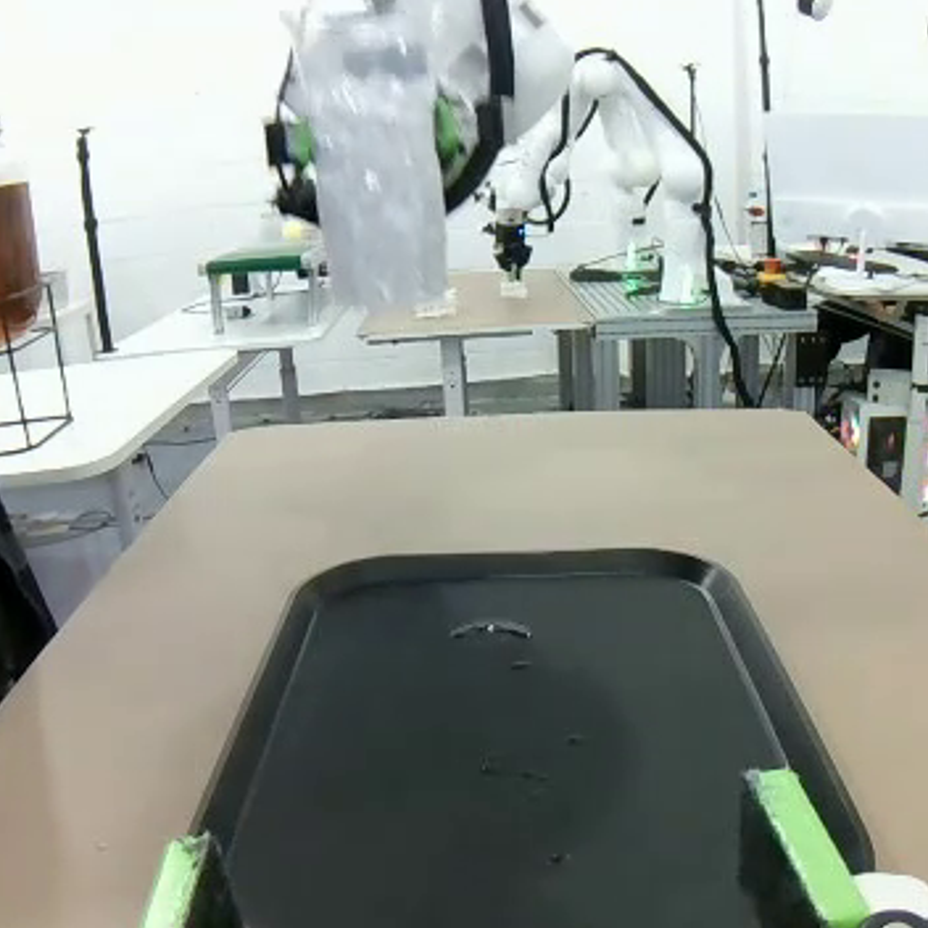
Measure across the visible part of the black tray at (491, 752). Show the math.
Real size ≈ 26.6 cm
Opposite edges: (218, 776), (827, 756)
Size in the image = sqrt((827 - 218)^2 + (776 - 756)^2) = 609 px
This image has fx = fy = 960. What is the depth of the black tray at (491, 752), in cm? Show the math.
Depth = focal length * real size / size in the image = 960 * 26.6 / 609 = 41.9 cm
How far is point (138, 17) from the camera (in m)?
3.130
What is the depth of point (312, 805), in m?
0.400
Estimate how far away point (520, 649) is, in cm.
51.5
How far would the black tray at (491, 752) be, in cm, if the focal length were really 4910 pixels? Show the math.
Depth = focal length * real size / size in the image = 4910 * 26.6 / 609 = 214.5 cm
